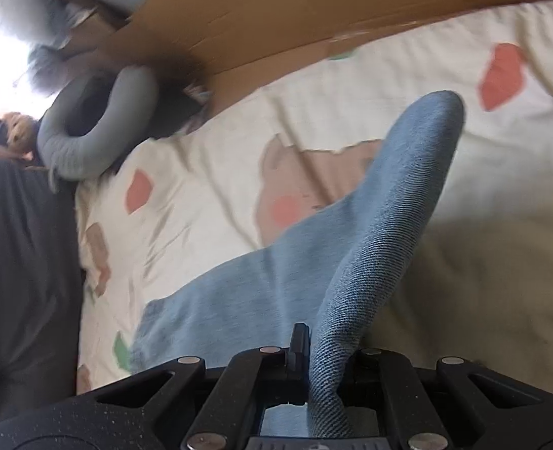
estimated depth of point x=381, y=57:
40.0 centimetres
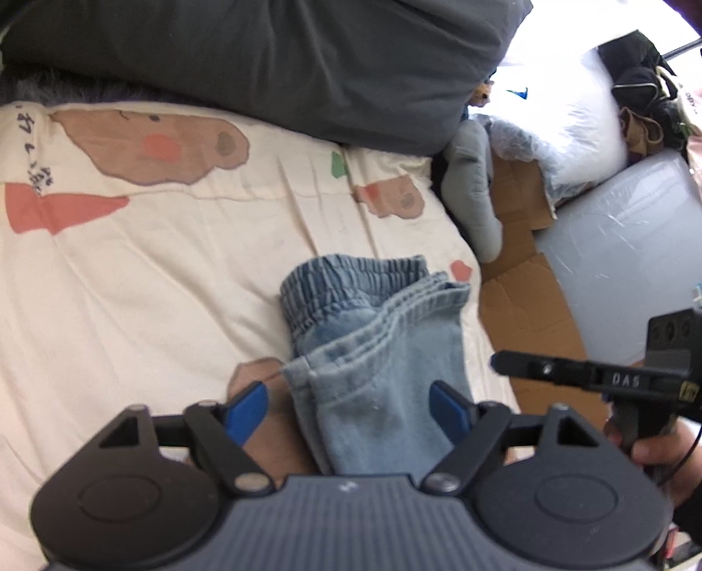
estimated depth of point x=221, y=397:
17.6 centimetres
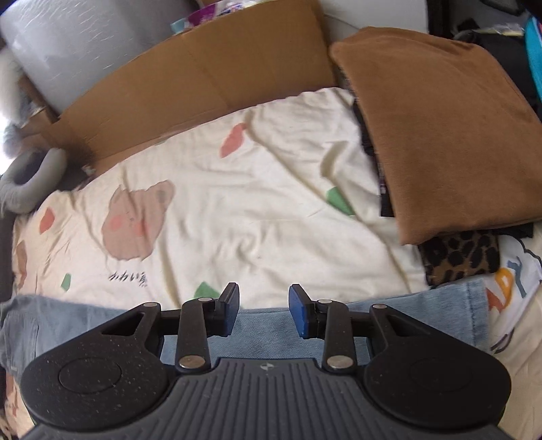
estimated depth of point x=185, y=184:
39.7 centimetres
